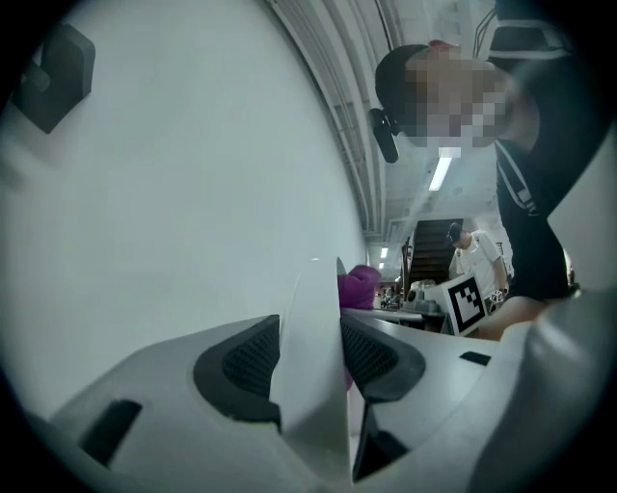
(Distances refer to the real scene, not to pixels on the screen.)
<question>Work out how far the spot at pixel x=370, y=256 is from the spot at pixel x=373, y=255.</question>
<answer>0.13 m</answer>
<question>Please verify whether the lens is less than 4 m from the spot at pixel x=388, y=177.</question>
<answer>yes</answer>
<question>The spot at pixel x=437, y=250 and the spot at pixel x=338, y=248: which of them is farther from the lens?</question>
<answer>the spot at pixel x=437, y=250</answer>
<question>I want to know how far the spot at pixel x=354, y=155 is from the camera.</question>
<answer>1.66 m</answer>
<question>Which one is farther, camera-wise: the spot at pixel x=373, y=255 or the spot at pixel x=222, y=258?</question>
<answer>the spot at pixel x=373, y=255</answer>
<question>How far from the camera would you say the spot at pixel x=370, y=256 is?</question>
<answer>5.24 m</answer>
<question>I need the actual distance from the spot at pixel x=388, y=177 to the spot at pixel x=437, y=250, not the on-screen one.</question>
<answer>2.67 m</answer>
